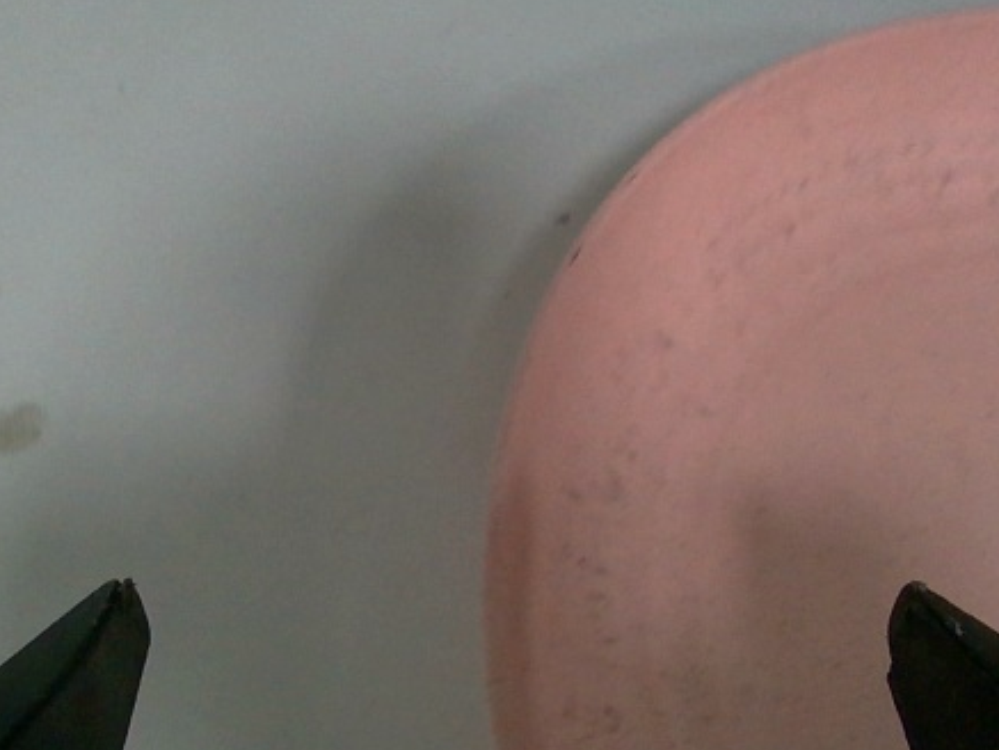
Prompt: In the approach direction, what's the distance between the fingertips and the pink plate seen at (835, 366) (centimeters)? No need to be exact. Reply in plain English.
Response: In the gripper's forward direction, the gap from the tips to the pink plate measures 7 cm.

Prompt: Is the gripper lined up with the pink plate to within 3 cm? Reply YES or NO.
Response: NO

